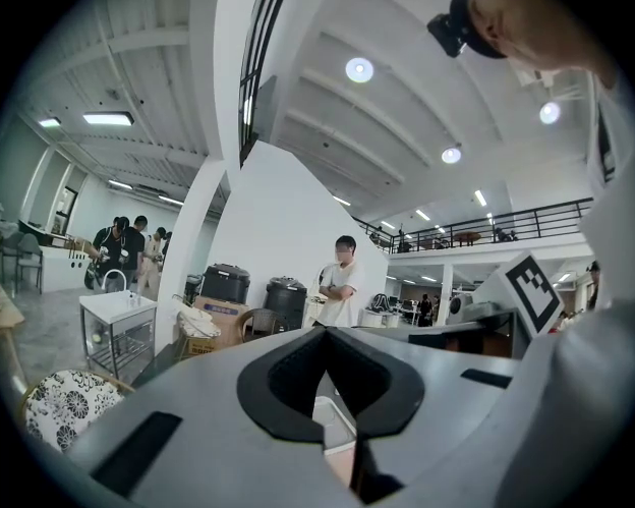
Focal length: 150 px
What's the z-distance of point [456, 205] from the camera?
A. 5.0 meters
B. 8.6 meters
A.
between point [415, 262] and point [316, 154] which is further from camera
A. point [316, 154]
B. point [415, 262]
A.
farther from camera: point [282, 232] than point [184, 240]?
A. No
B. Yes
B.
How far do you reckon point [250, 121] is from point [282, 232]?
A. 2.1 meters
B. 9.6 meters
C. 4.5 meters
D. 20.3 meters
A.
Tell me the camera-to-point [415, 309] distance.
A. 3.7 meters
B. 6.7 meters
B.
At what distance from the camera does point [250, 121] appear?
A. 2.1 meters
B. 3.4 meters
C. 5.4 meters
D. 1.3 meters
A.
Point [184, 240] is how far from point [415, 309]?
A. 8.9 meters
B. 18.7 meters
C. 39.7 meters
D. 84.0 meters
A.
